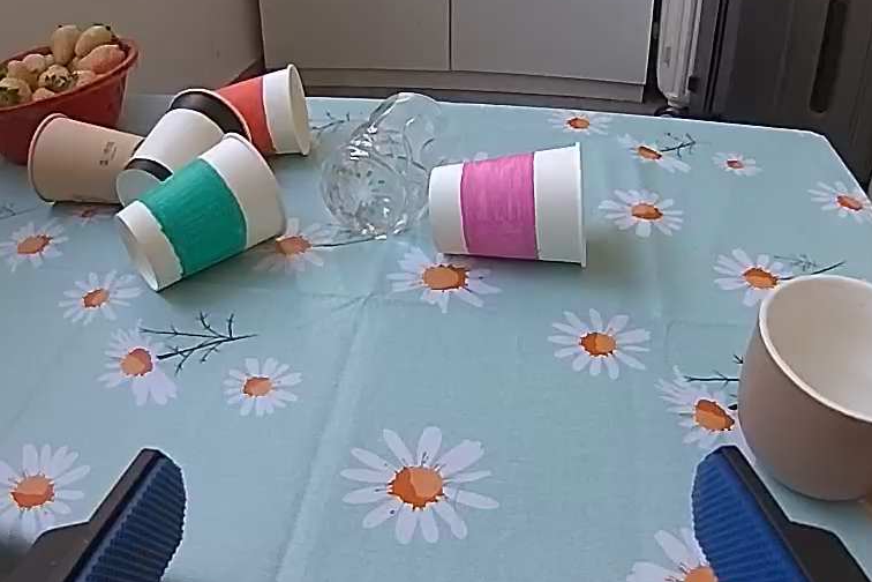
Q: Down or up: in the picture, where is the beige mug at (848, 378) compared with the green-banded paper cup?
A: Down
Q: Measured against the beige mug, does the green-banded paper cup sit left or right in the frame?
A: Left
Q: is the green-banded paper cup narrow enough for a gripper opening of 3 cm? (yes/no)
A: No
